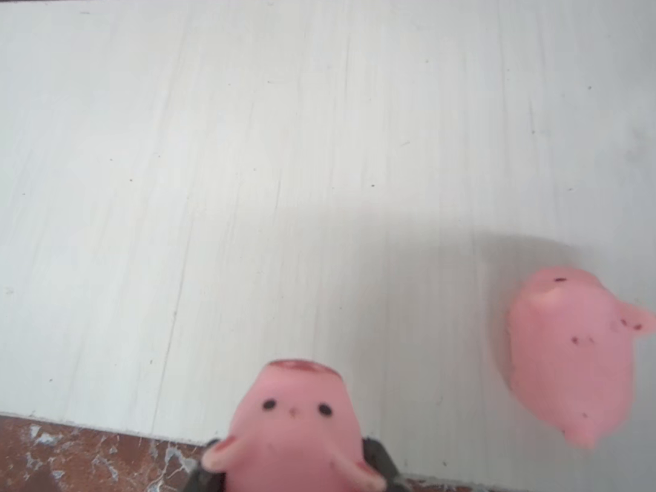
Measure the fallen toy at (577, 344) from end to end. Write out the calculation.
True size ≈ 4.0 cm
Opposite edges: (534, 414), (610, 292)
Size in the image = √((610 - 534)² + (414 - 292)²) = 144 px
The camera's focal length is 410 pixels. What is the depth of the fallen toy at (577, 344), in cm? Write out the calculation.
Distance = focal length · true size / size in the image = 410 · 4.0 / 144 = 11.4 cm
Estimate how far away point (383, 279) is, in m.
0.154
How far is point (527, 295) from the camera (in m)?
0.128
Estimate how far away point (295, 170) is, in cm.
17.5
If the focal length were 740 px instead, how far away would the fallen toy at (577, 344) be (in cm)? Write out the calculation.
Distance = focal length · true size / size in the image = 740 · 4.0 / 144 = 20.6 cm
